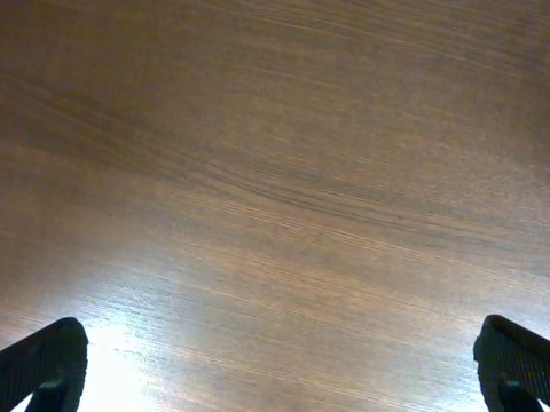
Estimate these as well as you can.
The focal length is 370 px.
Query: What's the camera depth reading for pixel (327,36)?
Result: Looks like 0.342 meters.
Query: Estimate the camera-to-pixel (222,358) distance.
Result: Somewhere near 0.395 meters.
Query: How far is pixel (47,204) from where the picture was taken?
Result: The depth is 0.404 meters.
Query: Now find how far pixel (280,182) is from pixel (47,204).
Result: Around 0.249 meters, point to point.
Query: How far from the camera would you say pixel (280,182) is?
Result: About 0.364 meters.
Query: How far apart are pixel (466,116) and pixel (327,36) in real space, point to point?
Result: Just about 0.148 meters.
